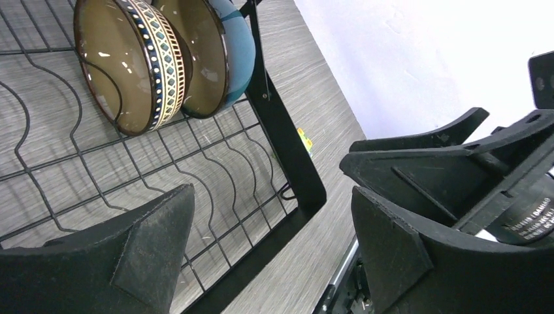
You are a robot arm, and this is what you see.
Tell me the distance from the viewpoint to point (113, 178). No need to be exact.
~0.26 meters
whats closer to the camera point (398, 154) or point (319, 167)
Point (398, 154)
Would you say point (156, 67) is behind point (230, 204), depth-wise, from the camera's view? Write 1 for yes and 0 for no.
0
